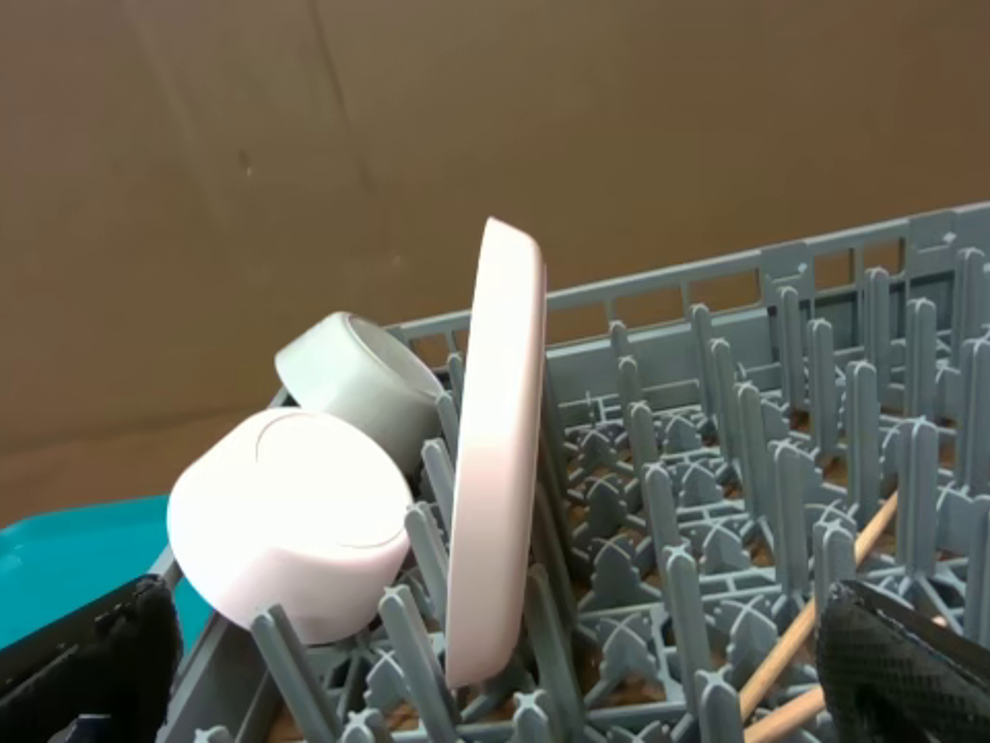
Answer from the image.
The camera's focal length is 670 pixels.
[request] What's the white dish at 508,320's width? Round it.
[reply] 2 cm
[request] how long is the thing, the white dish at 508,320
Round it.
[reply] 15 cm
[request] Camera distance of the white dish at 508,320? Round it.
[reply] 21 cm
